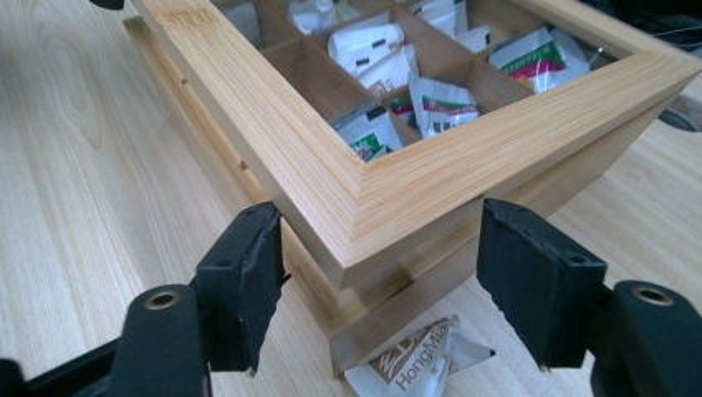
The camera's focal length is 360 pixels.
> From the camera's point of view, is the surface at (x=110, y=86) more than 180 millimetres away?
Yes
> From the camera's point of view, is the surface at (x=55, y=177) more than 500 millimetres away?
No
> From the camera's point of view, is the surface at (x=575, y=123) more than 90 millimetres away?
Yes
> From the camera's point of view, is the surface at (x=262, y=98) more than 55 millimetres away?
Yes
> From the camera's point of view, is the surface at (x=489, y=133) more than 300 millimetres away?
No
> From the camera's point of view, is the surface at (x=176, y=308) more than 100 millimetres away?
No
